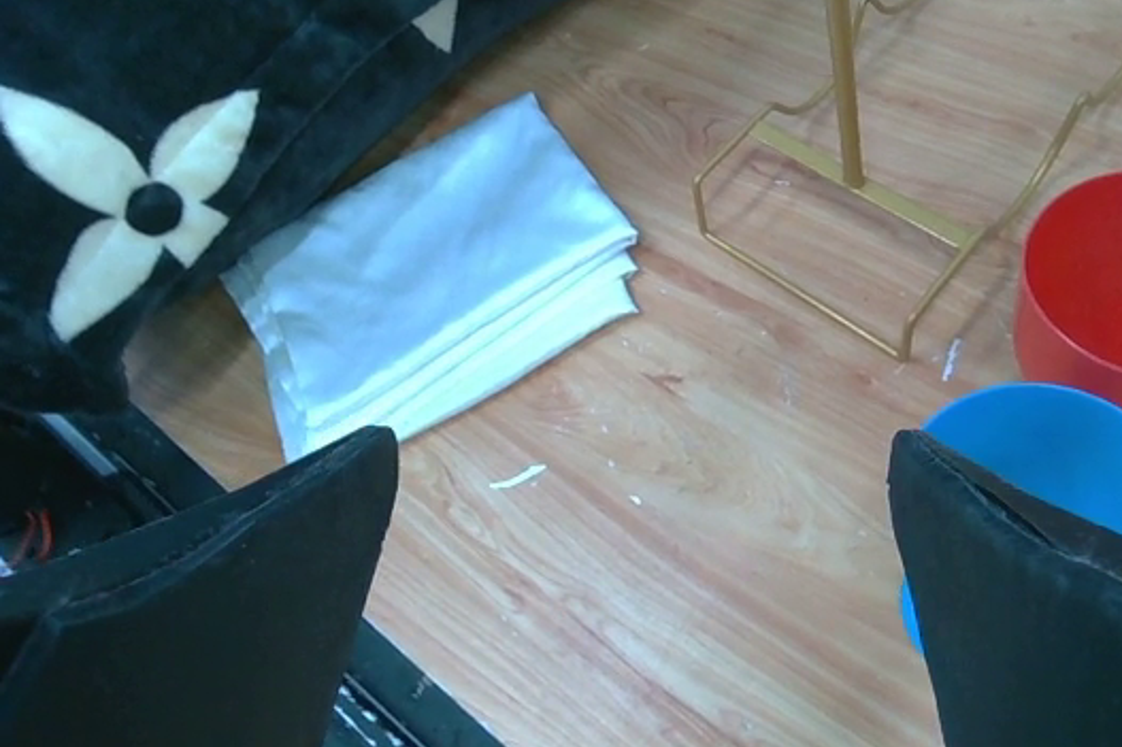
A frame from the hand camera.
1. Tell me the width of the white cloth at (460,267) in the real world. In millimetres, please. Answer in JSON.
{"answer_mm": 239}
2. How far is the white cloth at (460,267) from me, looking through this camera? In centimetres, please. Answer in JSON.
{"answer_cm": 53.0}
